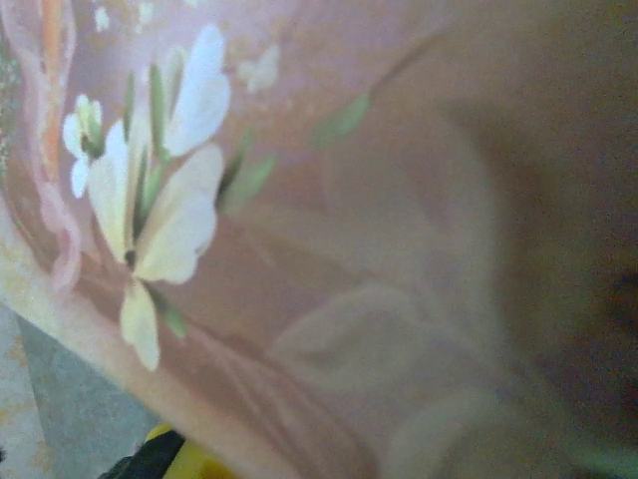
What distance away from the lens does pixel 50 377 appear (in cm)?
39.4

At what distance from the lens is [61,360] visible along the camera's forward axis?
0.367 m
